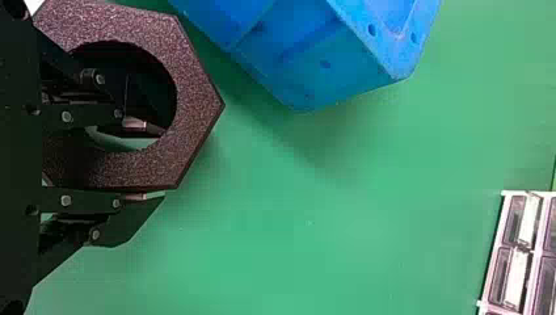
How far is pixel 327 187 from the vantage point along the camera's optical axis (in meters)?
0.251

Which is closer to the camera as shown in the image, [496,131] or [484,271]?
[484,271]

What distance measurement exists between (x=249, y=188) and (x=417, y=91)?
0.769ft

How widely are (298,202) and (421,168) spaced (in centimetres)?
17.0

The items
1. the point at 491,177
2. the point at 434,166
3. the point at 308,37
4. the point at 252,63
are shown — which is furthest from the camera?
the point at 491,177

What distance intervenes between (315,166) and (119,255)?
0.515 ft

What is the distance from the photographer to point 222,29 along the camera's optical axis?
0.178 meters

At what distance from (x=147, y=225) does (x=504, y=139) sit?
490 mm

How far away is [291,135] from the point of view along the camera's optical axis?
0.235 meters

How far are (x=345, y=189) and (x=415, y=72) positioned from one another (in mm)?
170

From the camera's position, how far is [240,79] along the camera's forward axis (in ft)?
0.707

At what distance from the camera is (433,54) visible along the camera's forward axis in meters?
0.343

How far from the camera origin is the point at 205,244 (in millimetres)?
195

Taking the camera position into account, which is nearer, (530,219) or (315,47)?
(315,47)

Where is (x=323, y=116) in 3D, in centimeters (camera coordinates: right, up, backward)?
(3.9, 3.9, -25.3)

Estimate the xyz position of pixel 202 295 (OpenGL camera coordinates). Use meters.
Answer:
(-0.052, -0.093, -0.192)

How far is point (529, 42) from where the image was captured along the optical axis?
0.482 meters

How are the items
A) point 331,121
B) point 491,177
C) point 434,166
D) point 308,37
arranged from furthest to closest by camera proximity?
1. point 491,177
2. point 434,166
3. point 331,121
4. point 308,37

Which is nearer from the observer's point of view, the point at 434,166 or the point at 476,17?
the point at 434,166

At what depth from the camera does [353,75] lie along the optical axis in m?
0.160

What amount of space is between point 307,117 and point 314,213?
0.082 metres

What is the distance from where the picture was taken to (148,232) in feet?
0.583

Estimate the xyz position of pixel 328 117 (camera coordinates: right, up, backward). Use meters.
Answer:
(0.044, 0.038, -0.256)
